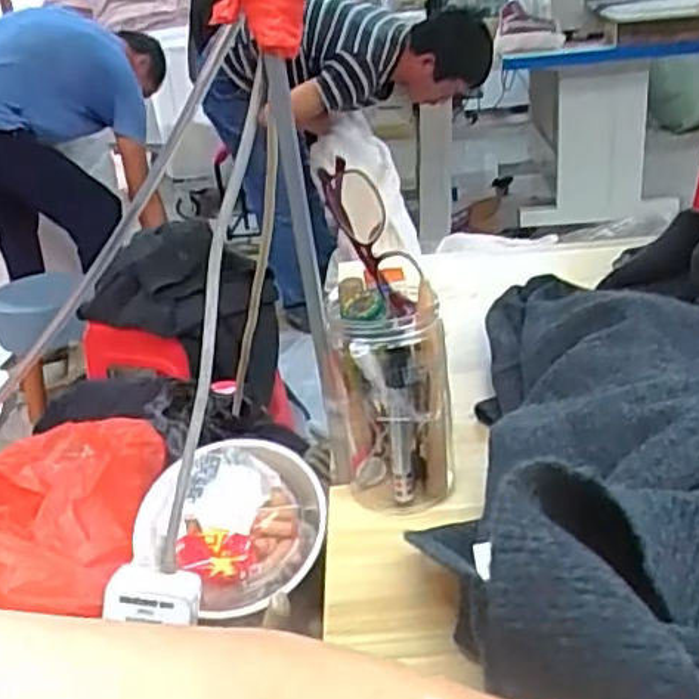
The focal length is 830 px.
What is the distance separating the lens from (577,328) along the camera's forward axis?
679mm

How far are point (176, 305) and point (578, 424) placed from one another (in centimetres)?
109.0

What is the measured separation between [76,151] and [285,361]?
36.49 inches

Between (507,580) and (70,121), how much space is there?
2.22 meters

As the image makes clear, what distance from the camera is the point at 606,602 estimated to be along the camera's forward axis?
0.35 metres

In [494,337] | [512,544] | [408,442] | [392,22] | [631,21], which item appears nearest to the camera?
[512,544]

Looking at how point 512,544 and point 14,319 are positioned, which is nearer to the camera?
point 512,544

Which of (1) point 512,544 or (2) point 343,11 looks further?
(2) point 343,11

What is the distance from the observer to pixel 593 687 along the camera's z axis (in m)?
0.34

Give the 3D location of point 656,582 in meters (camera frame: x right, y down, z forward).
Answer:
(0.149, 0.113, 0.403)

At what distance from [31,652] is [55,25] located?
7.127 feet

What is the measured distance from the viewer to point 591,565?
36.1cm

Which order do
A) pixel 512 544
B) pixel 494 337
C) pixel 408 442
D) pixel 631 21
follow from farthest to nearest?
pixel 631 21
pixel 494 337
pixel 408 442
pixel 512 544

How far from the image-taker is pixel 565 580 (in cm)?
35.5

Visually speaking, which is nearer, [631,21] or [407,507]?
[407,507]

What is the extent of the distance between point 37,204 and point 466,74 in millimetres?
1182

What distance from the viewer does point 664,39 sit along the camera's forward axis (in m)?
2.44

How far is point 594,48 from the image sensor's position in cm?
251.5

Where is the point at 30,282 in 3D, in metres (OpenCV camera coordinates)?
(-0.825, -0.172, 2.135)

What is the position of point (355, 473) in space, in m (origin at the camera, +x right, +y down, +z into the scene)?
(0.005, 0.096, 0.639)

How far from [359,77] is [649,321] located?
1627 millimetres

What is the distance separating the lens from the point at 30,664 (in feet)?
0.73

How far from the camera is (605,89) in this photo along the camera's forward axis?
260.3 centimetres
